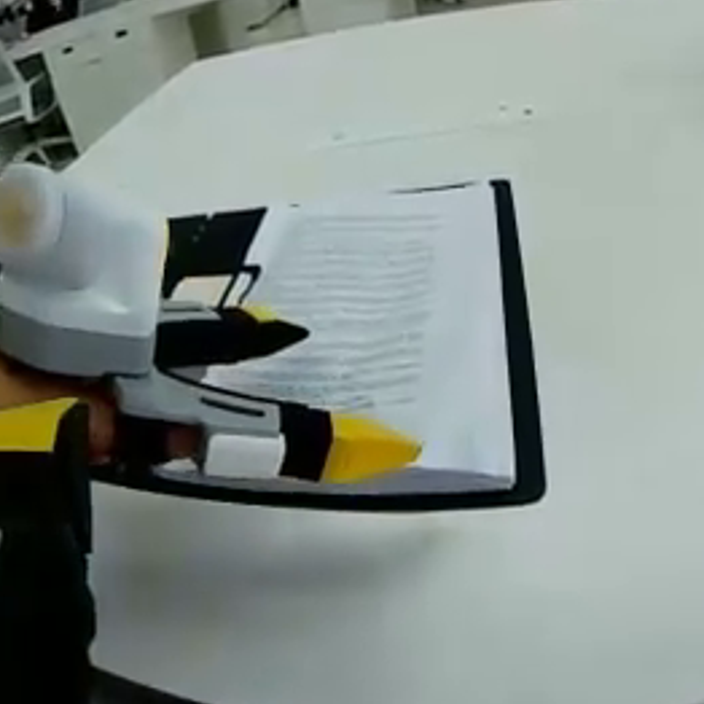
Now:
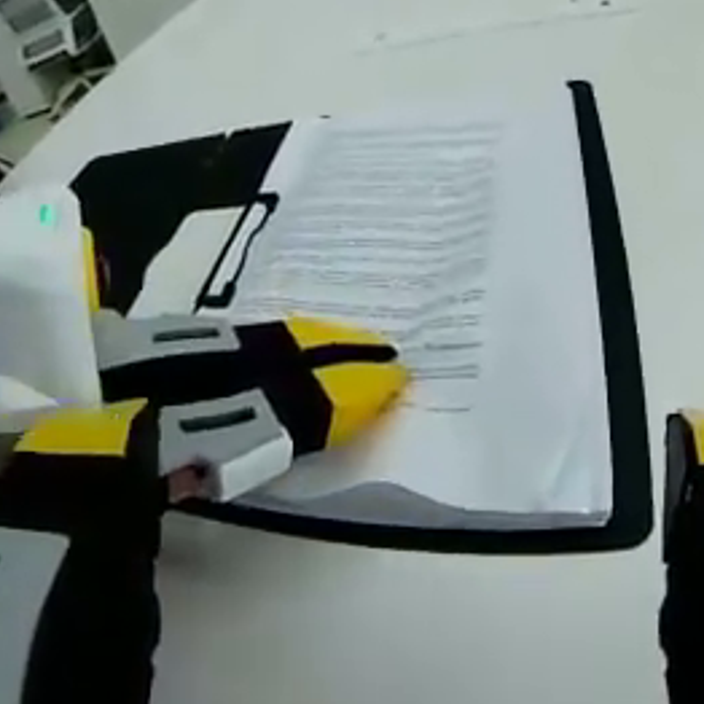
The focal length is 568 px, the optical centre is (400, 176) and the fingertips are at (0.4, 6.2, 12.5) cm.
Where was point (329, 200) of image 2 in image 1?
[301, 270]
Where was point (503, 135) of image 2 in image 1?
[439, 223]
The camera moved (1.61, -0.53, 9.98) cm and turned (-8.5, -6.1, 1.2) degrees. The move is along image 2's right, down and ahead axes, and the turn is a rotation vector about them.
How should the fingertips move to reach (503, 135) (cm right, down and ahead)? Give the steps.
Same point in image 1: (439, 223)
Lens distortion: small
Without the rotation = (439, 223) rotated by (8.5, 6.1, -1.2) degrees = (501, 137)
Shift in x = 501 - 503 = -2 px, too small to triangulate
Estimated depth ≈ 35.5 cm
Right of the camera ≈ 6.6 cm
Down from the camera ≈ -2.6 cm
From the fingertips = (right, down, depth) - fingertips = (6.6, -2.6, 35.5) - (0.4, 6.2, 12.5) = (6.2, -8.8, 23.0) cm
If I closed now, would that point be between the fingertips? no
